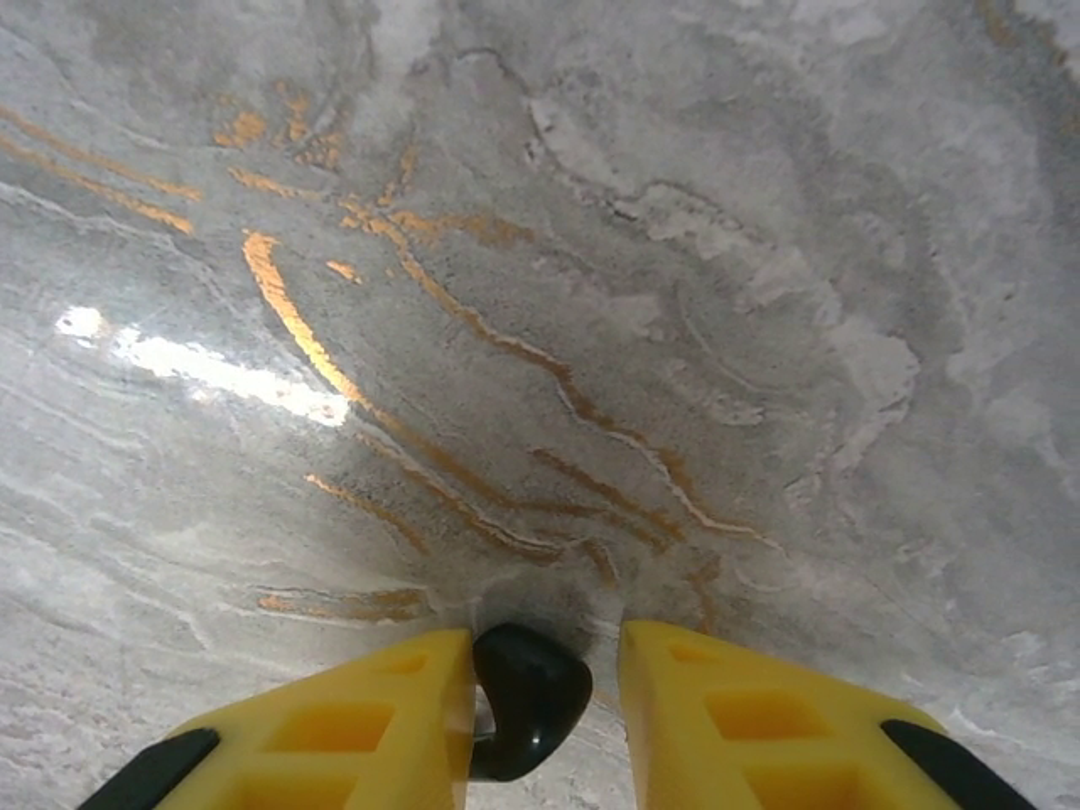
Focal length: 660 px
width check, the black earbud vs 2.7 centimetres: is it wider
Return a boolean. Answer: False
